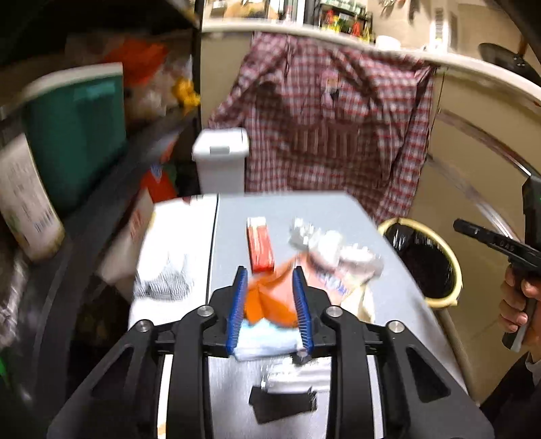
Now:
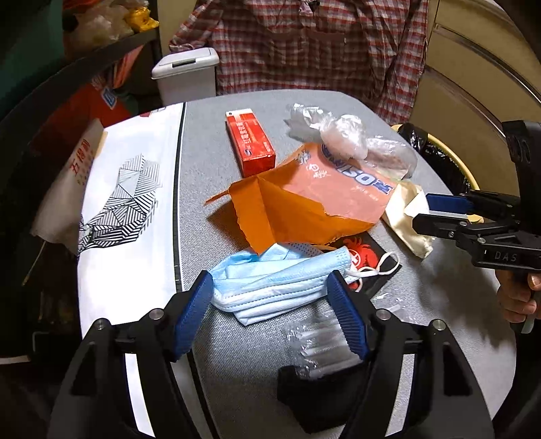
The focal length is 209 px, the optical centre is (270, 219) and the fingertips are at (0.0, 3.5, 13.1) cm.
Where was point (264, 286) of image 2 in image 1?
[253, 341]
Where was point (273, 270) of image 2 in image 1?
[259, 335]
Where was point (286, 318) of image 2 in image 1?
[263, 360]
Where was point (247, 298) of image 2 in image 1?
[242, 346]
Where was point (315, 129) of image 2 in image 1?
[305, 245]
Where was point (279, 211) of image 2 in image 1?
[265, 306]
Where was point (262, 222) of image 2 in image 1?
[257, 307]
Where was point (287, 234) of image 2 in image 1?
[269, 318]
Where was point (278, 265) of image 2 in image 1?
[262, 333]
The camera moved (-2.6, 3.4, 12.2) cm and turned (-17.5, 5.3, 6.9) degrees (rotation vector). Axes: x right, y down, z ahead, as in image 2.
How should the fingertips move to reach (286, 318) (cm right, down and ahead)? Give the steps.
Match in image 1: (263, 360)
Lens distortion: too large to triangulate
Depth ≈ 13.5 cm
Right of the camera ≈ 1.1 cm
Down from the camera ≈ 7.0 cm
From the fingertips = (right, down, depth) - fingertips = (1.1, 7.0, 13.5) - (0.0, 3.5, 13.1) = (1.1, 3.5, 0.4) cm
Between the fingers? no
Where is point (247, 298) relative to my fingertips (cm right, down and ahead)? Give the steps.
Match in image 1: (242, 346)
Lens distortion: too large to triangulate
Depth ≈ 12.1 cm
Right of the camera ≈ -1.4 cm
Down from the camera ≈ 4.8 cm
From the fingertips = (right, down, depth) - fingertips = (-1.4, 4.8, 12.1) - (0.0, 3.5, 13.1) = (-1.4, 1.3, -1.0) cm
Between the fingers? maybe
